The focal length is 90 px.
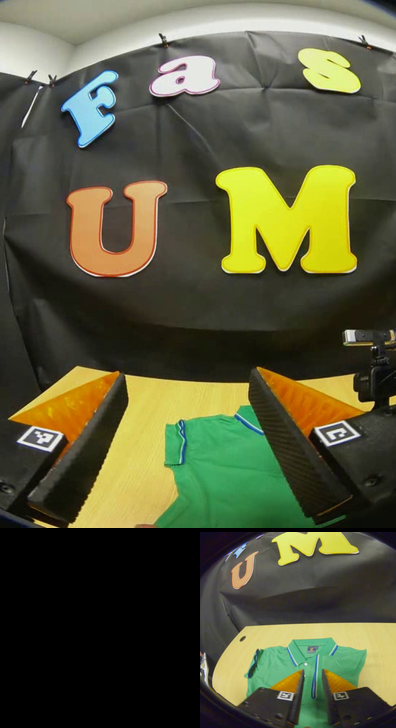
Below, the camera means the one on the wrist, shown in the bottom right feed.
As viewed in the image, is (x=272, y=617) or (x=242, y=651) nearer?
(x=242, y=651)

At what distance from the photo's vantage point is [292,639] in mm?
347

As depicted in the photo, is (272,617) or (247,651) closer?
(247,651)

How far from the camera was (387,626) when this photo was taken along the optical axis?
0.237 m

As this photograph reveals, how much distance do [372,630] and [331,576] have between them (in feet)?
0.970

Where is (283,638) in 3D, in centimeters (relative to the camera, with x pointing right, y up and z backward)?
(-6.1, -3.9, -36.4)

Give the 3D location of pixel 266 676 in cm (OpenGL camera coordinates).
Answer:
(-10.9, -16.4, -22.5)

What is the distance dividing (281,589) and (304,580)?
0.116 metres

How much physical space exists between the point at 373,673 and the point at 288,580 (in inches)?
19.02

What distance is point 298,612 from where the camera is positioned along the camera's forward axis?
0.422 metres

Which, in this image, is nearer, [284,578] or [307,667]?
[307,667]

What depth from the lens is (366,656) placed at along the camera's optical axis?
190 millimetres

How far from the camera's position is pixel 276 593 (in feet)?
1.238

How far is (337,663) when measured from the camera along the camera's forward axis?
211 mm

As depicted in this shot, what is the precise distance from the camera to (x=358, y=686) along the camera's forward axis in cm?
13.2

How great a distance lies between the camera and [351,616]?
1.073ft

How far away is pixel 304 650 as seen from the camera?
11.20 inches

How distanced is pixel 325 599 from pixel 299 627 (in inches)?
7.29

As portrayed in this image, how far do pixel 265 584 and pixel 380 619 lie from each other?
58.9 cm

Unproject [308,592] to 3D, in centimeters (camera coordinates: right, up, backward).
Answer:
(3.6, 17.5, -32.5)

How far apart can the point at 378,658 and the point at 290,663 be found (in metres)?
0.286

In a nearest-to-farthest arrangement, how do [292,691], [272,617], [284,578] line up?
[292,691], [284,578], [272,617]

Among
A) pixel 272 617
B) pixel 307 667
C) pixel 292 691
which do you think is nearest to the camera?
pixel 292 691
